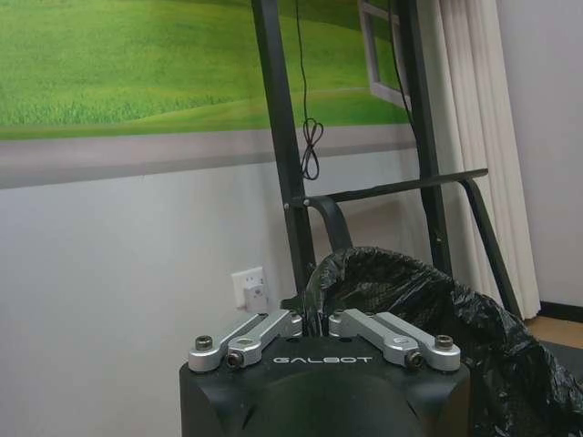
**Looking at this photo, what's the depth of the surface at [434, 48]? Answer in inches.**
about 43.7 inches

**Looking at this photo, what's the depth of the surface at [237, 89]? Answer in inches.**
about 34.7 inches

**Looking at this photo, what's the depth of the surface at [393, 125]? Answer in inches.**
about 46.2 inches

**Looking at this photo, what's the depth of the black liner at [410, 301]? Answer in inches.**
about 11.6 inches

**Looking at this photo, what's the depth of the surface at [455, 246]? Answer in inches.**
about 45.9 inches

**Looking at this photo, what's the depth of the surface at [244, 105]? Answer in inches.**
about 35.1 inches

